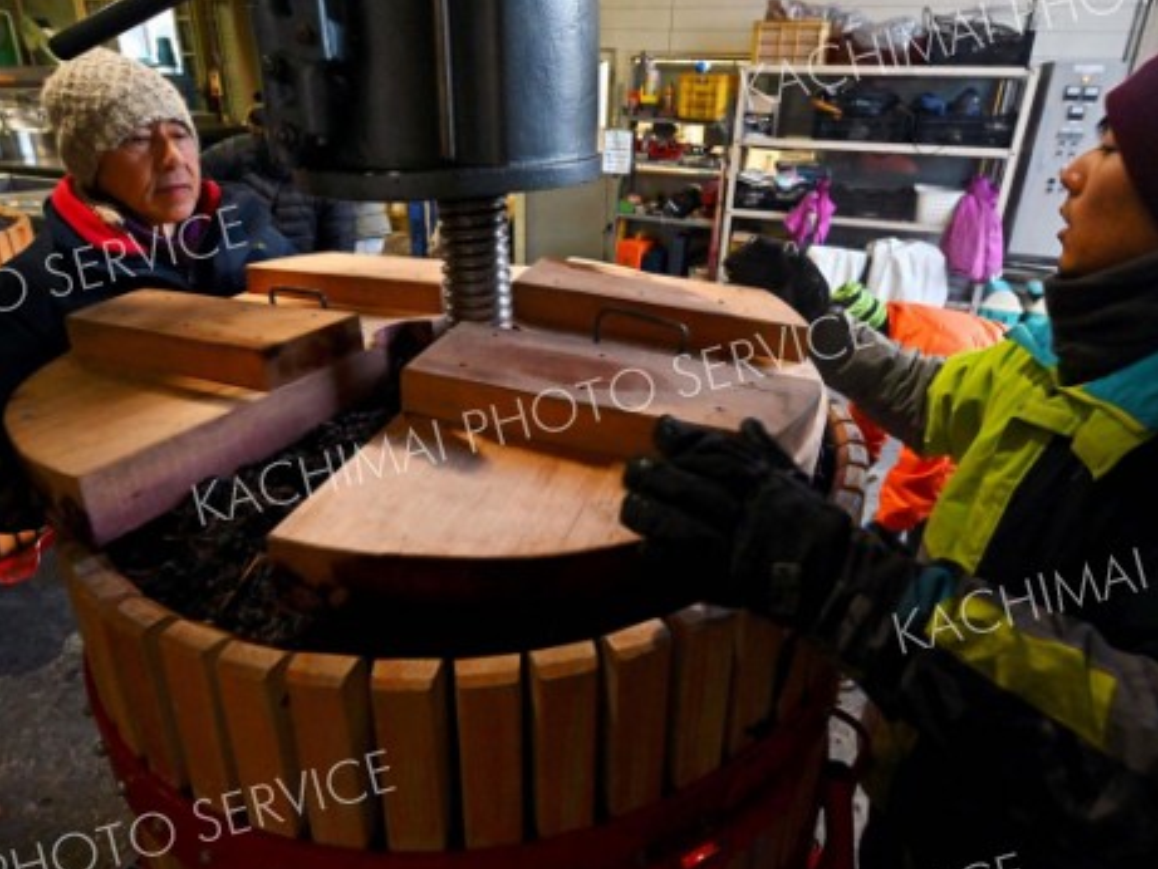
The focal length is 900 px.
- What's the distance between the black glove at (757, 531) and the wooden press block at (596, 390), in cm?
- ~22.5 centimeters.
- What's the distance from my viewpoint to the black glove at (757, 531), in cm?
- ~73.9 centimeters.
- Let me know the depth of the wooden press block at (596, 390). In cm, please.
- ~87.9 centimeters.
- Estimate the distance from the camera to the wooden pressing plate at (516, 491). In cm, please.
- ~81.7 centimeters.
- In this image, which is closer: pixel (383, 789) or pixel (1144, 352)?
- Pixel (383, 789).
- Determine the distance from pixel (383, 789) to the wooden pressing plate at (516, 491). In cm, please.
- ~27.7 centimeters.
